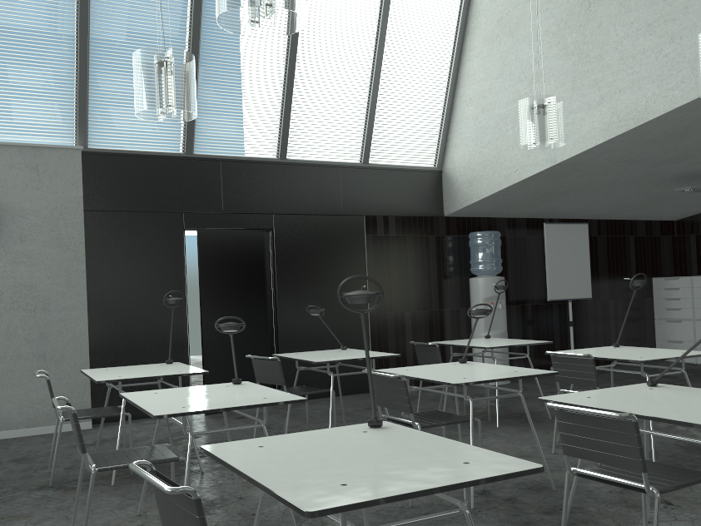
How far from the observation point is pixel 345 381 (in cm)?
805

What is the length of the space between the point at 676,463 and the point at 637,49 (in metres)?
3.52

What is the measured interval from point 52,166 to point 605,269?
22.7 ft

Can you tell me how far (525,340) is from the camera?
20.9 feet

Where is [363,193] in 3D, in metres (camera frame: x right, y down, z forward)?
(0.15, -0.78, 8.27)

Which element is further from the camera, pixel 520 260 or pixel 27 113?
pixel 520 260

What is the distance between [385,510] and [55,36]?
5.14 m

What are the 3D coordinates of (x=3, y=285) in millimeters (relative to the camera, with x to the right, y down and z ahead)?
(-2951, 190, 6410)

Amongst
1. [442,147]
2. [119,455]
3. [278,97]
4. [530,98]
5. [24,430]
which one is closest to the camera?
[119,455]

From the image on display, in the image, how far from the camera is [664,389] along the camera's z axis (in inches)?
127

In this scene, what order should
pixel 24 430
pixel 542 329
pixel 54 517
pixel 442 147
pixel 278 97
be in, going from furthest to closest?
pixel 542 329
pixel 442 147
pixel 278 97
pixel 24 430
pixel 54 517

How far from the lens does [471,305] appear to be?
856 cm

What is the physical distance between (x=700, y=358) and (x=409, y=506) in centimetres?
710

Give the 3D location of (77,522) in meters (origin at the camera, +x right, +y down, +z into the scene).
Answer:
(-1.42, 1.35, 3.88)

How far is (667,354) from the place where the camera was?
4.75 metres

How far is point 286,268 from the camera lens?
25.6ft

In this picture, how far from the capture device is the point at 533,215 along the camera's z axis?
922 cm

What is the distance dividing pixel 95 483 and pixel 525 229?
6.24 m

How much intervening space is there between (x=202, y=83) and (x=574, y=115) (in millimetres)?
3580

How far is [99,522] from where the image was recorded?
3862mm

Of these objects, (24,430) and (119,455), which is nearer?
(119,455)

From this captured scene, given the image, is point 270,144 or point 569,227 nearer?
point 270,144

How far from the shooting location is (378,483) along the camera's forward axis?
1.88m
